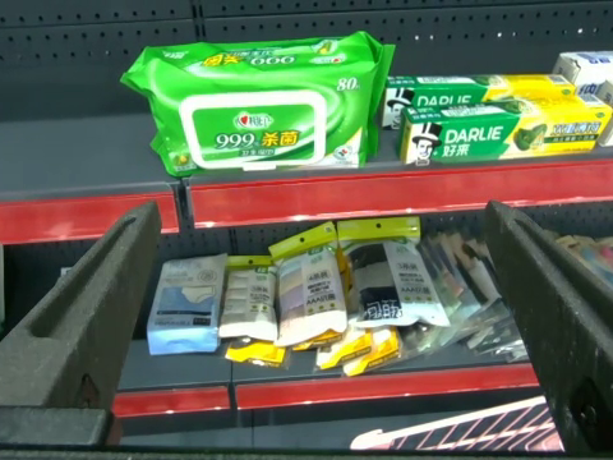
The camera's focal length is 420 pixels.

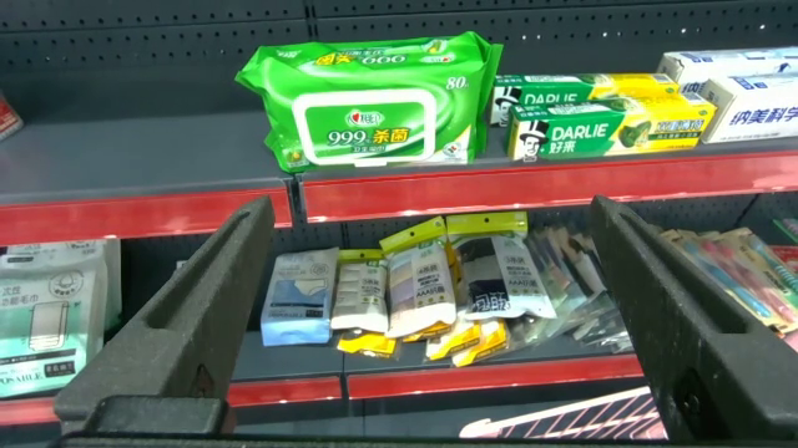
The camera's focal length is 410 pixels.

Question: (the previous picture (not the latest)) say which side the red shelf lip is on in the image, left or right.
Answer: left

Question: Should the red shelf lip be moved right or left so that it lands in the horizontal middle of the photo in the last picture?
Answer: left

